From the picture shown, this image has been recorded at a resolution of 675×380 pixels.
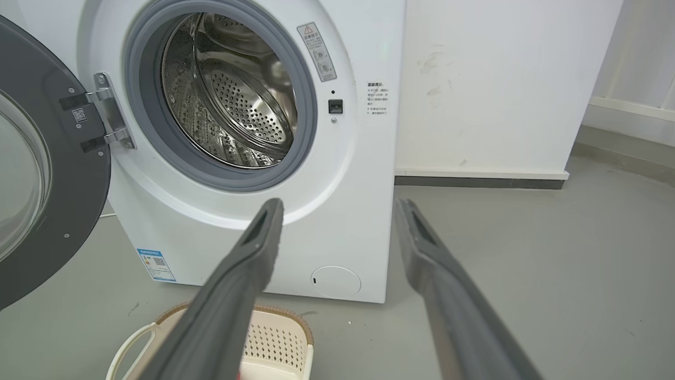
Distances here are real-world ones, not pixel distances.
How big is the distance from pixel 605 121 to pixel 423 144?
1.057m

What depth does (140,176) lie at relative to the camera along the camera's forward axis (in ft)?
1.879

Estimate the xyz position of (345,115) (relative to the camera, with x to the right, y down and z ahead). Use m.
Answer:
(0.011, -0.117, 0.454)

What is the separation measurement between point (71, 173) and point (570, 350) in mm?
1005

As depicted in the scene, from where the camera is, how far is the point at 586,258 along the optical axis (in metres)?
0.788

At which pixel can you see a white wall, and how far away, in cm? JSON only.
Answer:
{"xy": [514, 72], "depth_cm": 90.0}

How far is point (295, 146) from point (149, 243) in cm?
45.6

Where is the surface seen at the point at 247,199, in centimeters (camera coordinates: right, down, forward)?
(-18.2, 2.0, 57.1)

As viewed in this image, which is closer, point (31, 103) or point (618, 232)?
point (31, 103)

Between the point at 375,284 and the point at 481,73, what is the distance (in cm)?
74.8

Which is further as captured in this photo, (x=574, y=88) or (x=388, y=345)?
(x=574, y=88)

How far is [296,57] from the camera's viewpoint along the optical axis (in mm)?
420

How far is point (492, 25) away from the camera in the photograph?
2.765 feet

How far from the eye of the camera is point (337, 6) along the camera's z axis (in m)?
0.364

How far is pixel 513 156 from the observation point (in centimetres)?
103.9

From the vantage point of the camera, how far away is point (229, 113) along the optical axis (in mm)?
858

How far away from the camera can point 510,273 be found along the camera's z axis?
758 mm

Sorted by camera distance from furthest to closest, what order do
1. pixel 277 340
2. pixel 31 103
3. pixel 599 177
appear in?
pixel 599 177
pixel 277 340
pixel 31 103
